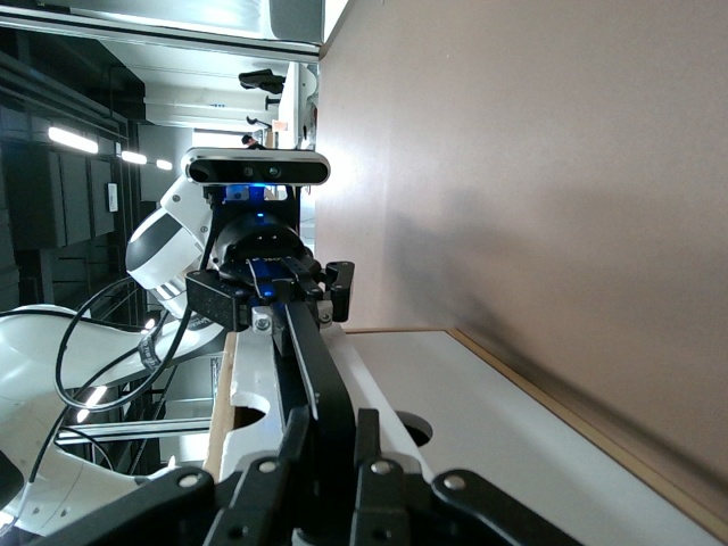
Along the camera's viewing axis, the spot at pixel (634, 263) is 8.5 in out.
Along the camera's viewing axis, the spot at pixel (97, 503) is 22.9 in out.
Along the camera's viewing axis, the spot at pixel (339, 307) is 11.2 in out.
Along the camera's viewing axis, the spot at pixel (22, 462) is 20.8 in out.
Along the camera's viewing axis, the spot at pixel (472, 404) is 10.2 in out.
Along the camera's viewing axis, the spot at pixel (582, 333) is 9.8 in out.
